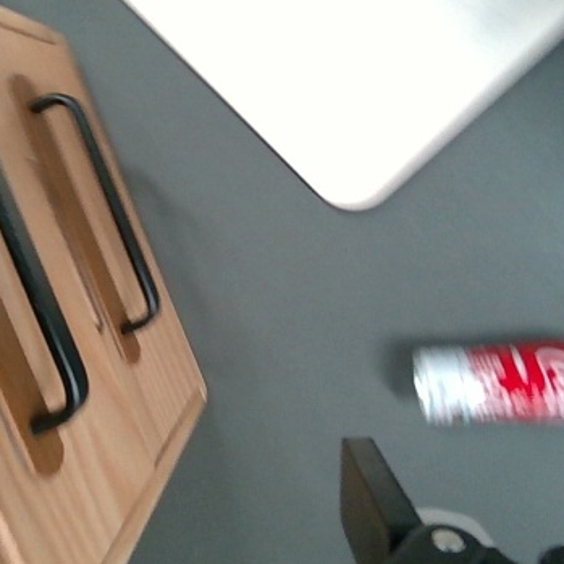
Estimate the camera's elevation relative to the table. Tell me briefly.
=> The lens's height over the table is 51.9 centimeters.
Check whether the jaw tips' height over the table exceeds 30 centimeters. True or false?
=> true
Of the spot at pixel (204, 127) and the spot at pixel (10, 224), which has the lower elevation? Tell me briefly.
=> The one that's lower is the spot at pixel (204, 127).
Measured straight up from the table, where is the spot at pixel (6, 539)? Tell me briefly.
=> Measured up from the table, the spot at pixel (6, 539) is at 31.9 centimeters.
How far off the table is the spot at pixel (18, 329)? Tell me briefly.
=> Relative to the table, the height of the spot at pixel (18, 329) is 26.1 centimeters.
